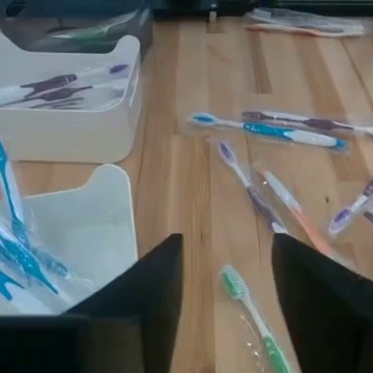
[INFO] more remote of the green toothbrush located at column 250, row 311 and the spot at pixel column 347, row 208: spot at pixel column 347, row 208
[INFO] estimated 3D distance, the spot at pixel column 290, row 230 to the green toothbrush located at column 250, row 311 (mm): 90
[INFO] measured depth of the spot at pixel column 312, row 257 (mm): 84
